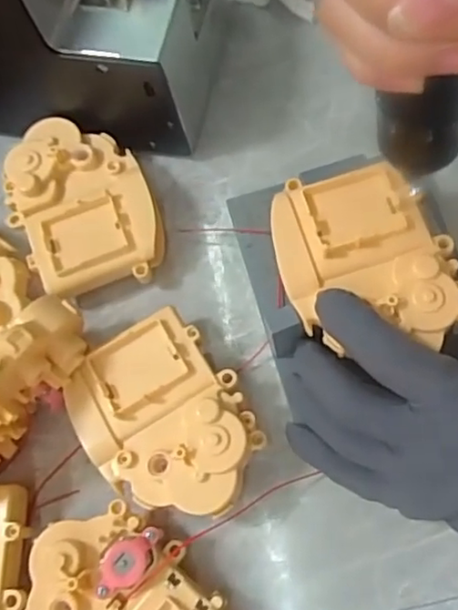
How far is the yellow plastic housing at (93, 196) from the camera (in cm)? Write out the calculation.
Edges: (67, 119), (67, 298)
Physical span ≈ 9.8 cm
Span in pixels = 298 − 119 = 179 px
Focal length ≈ 610 px
Distance = focal length × physical span / span in pixels = 610 × 9.8 / 179 = 33.4 cm
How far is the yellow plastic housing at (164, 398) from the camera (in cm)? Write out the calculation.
Edges: (90, 352), (230, 507)
Physical span ≈ 9.9 cm
Span in pixels = √((230 − 90)² + (507 − 352)²) = 209 px
Distance = focal length × physical span / span in pixels = 610 × 9.9 / 209 = 28.9 cm
